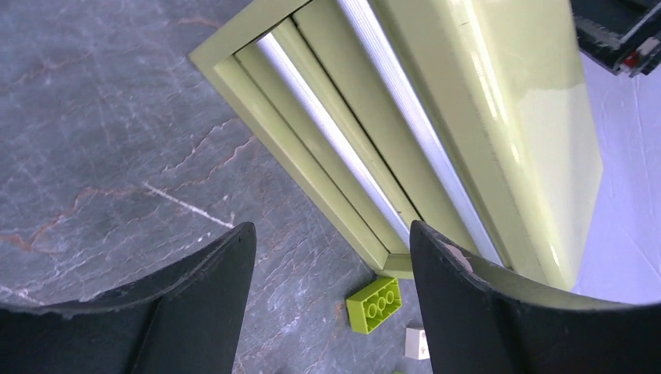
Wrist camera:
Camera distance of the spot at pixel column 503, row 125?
17 cm
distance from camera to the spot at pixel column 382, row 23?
16 cm
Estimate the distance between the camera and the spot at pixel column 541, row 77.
19 cm
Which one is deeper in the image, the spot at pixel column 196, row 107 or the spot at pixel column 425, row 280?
the spot at pixel column 196, row 107
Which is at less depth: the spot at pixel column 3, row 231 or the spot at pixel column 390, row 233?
the spot at pixel column 3, row 231
